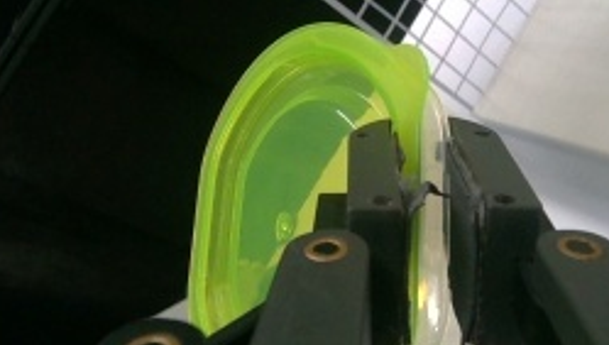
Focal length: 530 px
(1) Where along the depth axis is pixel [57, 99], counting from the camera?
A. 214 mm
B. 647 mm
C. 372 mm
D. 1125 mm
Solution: D.
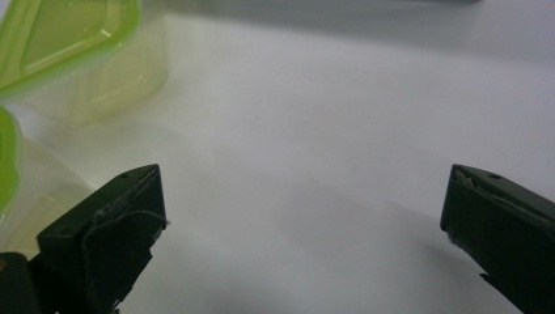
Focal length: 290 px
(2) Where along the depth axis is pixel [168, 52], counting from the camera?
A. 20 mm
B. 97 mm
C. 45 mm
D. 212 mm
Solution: D.
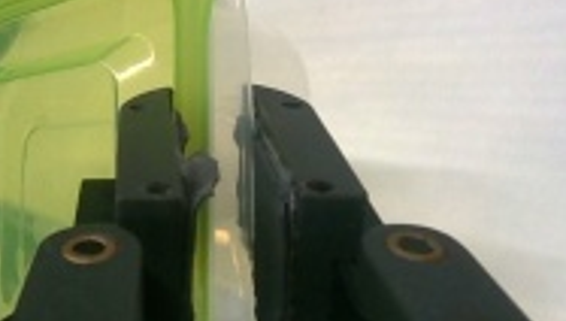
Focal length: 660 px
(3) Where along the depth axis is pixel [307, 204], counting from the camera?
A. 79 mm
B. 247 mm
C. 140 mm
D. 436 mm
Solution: A.
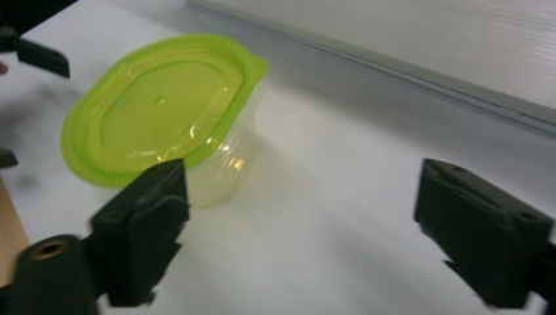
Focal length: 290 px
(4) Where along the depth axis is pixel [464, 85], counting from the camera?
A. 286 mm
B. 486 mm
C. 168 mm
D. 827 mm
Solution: C.
